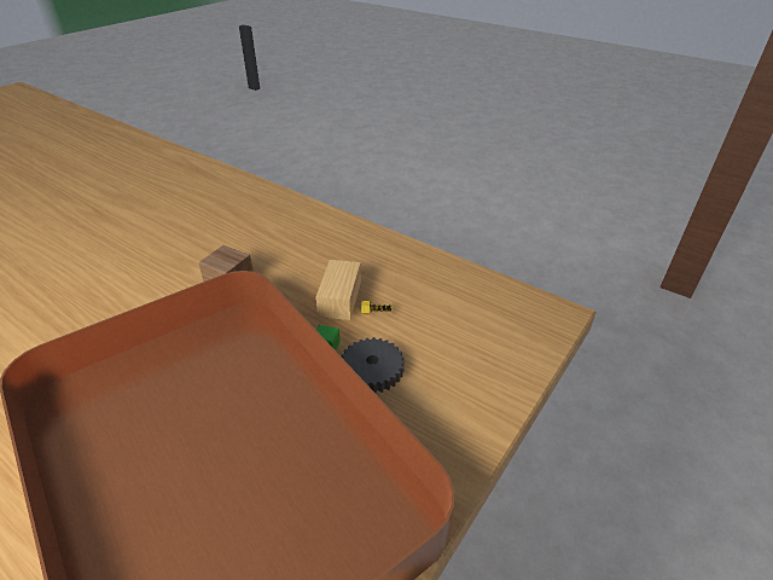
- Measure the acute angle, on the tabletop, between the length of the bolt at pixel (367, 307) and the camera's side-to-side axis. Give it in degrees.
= 1
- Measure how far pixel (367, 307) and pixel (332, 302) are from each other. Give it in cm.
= 3.5
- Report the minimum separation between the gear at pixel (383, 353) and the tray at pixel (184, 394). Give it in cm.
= 0.6
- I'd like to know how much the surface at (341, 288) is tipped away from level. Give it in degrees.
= 0
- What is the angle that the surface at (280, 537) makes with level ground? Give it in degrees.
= 0
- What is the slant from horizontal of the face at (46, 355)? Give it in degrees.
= 90
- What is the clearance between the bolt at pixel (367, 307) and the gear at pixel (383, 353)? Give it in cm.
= 4.0
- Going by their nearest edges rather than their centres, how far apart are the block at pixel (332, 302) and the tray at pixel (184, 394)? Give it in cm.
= 3.1
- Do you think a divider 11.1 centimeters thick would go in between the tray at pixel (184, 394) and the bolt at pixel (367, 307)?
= No.
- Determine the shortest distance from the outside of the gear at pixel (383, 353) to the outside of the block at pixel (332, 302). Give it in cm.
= 4.0
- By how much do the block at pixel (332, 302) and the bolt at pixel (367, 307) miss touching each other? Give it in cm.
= 0.9
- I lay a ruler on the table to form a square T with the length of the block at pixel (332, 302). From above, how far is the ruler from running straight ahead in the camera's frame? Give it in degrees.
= 82
